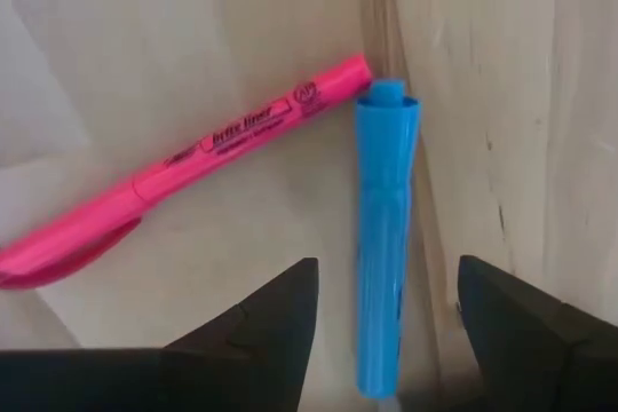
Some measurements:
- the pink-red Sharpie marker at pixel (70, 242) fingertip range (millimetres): 101
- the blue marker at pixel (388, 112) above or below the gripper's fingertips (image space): above
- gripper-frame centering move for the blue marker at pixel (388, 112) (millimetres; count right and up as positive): -2, 45
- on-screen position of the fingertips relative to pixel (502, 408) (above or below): above
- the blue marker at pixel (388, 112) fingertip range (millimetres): 45
